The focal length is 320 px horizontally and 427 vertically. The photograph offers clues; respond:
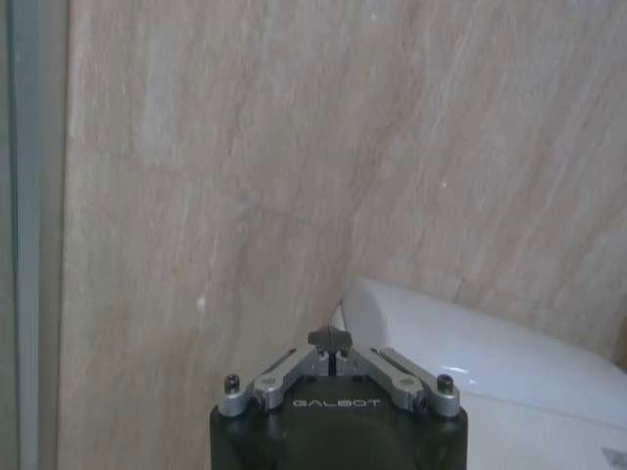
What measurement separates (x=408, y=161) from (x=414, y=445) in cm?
37.4

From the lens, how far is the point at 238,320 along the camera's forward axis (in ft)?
1.574

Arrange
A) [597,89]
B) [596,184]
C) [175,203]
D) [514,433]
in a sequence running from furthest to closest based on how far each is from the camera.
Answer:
[596,184]
[597,89]
[175,203]
[514,433]

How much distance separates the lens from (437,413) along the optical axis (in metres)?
0.125

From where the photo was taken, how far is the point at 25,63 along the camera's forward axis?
0.325m

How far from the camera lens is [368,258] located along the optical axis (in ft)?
1.598

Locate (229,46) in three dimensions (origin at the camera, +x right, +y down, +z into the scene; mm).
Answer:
(-104, -171, 375)

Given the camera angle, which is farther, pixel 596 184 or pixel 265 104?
pixel 596 184

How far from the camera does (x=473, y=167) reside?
46.6cm

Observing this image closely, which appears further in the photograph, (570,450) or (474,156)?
(474,156)

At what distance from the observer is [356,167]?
440 mm

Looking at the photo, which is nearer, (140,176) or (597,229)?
(140,176)

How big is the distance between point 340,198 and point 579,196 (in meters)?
0.393

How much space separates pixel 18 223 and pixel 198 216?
0.191 meters

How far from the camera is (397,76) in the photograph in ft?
1.345

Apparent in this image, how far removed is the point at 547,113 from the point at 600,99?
0.266 feet

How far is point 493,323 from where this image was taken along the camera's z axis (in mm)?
461

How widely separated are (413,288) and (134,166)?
42.4cm

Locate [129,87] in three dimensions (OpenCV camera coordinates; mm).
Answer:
(-221, -135, 373)

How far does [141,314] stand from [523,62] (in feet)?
1.936

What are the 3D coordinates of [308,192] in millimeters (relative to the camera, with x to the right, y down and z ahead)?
(-13, -49, 441)

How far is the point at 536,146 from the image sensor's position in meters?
0.469

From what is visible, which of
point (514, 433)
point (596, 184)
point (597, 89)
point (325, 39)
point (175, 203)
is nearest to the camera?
point (514, 433)
